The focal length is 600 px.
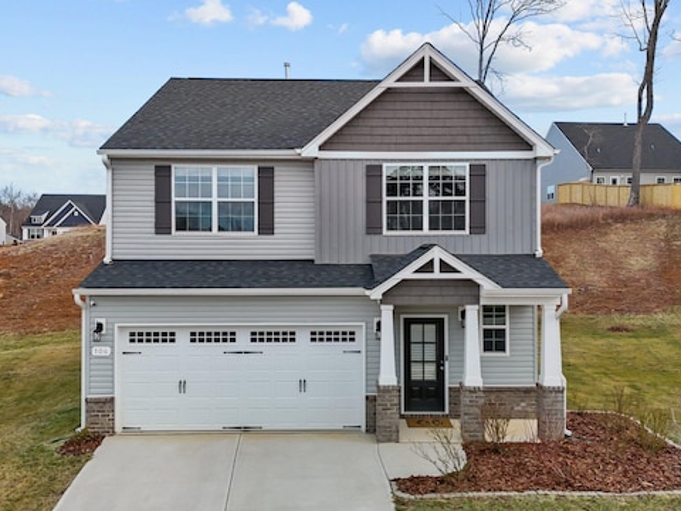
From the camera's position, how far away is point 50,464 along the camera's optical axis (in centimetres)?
1010

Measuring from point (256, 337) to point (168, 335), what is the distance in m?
1.70

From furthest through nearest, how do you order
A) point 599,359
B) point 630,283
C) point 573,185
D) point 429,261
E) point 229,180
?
point 573,185, point 630,283, point 599,359, point 229,180, point 429,261

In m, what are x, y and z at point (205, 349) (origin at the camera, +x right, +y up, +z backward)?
(-2.65, -1.84, -11.80)

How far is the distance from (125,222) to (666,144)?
43.2m

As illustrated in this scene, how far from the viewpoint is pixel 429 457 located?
33.0 feet

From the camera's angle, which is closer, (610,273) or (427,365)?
(427,365)

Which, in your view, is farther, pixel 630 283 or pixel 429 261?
pixel 630 283

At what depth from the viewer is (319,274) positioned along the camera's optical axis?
12077 mm

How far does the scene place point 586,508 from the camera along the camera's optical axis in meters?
8.16

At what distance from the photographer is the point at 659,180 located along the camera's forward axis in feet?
139

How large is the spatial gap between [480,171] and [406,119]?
1.89 m

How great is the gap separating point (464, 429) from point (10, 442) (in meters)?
8.49

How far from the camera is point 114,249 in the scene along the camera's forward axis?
500 inches

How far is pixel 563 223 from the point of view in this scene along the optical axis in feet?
97.8

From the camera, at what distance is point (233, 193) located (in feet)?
42.0

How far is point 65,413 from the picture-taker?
1295cm

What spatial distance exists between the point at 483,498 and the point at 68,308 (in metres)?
23.0

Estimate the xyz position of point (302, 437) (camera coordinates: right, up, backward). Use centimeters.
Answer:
(-71, -344, -1137)

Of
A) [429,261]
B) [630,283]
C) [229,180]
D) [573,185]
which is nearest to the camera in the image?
[429,261]

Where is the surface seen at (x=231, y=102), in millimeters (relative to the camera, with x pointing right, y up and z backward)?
(-2726, 3834, -15165)

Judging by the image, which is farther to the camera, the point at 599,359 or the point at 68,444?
the point at 599,359

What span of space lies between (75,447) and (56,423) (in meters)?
1.85
